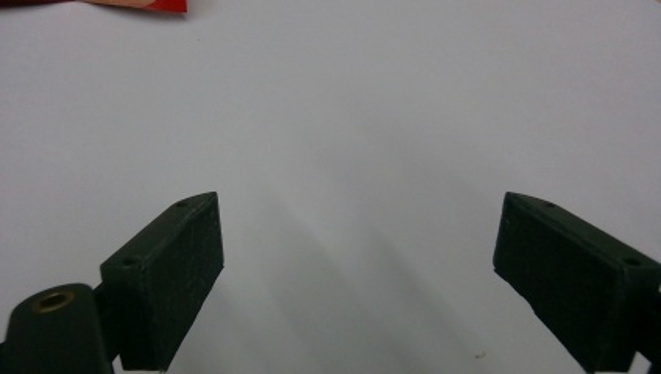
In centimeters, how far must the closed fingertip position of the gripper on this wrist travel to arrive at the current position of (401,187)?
4.8

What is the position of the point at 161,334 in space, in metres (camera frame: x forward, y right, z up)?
(0.066, -0.033, -0.029)

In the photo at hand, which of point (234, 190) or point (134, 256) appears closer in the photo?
point (134, 256)

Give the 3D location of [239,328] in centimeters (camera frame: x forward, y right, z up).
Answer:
(11.6, -3.1, -4.9)

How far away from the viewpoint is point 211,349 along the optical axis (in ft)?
0.367

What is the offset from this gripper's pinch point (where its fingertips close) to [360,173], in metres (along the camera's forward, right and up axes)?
(0.042, 0.005, 0.012)

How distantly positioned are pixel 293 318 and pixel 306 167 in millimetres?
64

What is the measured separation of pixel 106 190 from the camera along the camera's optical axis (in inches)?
5.27

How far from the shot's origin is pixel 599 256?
0.065 metres

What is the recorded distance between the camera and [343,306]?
0.408ft

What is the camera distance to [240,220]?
135mm

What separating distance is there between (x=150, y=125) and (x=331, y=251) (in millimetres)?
99

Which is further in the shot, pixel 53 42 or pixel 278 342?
pixel 53 42

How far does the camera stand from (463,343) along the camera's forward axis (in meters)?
0.124

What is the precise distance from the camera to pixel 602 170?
17.6cm

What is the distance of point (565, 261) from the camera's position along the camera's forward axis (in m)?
0.072

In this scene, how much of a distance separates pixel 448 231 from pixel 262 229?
3.09 inches

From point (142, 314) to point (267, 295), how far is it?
64 millimetres

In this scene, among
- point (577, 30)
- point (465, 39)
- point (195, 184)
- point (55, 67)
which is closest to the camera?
point (195, 184)

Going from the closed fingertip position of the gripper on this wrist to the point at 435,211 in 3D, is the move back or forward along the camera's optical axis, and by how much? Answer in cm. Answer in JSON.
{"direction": "forward", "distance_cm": 3.8}

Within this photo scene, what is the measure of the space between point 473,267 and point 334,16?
0.543 feet

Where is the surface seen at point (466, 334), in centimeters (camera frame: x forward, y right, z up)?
(12.6, 5.1, -5.5)

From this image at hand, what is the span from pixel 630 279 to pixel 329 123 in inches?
5.02

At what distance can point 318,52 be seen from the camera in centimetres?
19.1

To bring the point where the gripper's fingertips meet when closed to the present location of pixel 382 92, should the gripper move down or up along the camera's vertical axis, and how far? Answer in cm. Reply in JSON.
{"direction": "up", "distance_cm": 5.7}

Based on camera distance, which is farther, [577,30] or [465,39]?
[577,30]

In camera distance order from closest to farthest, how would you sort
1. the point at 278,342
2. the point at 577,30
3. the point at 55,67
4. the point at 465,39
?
1. the point at 278,342
2. the point at 55,67
3. the point at 465,39
4. the point at 577,30
